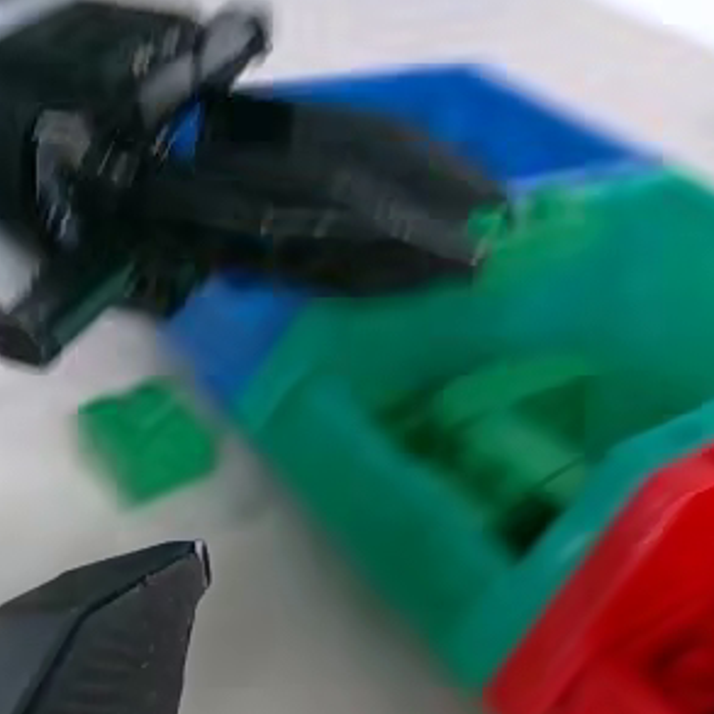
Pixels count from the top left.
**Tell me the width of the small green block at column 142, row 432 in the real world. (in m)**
0.034 meters.

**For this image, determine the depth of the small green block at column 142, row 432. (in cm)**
28.8 centimeters.

